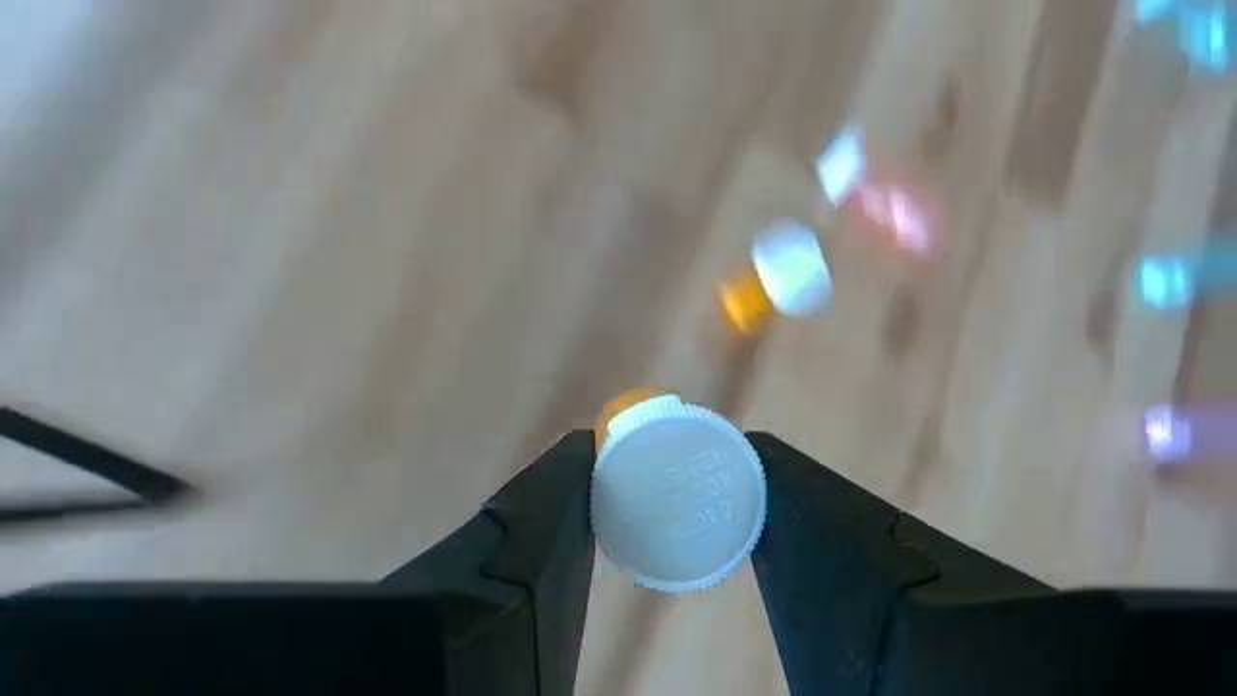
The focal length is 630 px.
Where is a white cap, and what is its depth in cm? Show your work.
Pixel: (681, 493)
Endpoints: (650, 588), (705, 411)
Apparent span = sqrt((705 - 650)^2 + (588 - 411)^2) = 185 px
Physical span ≈ 2.7 cm
Depth = focal length * physical span / apparent span = 630 * 2.7 / 185 = 9.2 cm
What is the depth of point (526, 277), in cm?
29.9
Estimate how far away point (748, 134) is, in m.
0.33
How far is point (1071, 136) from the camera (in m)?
0.36
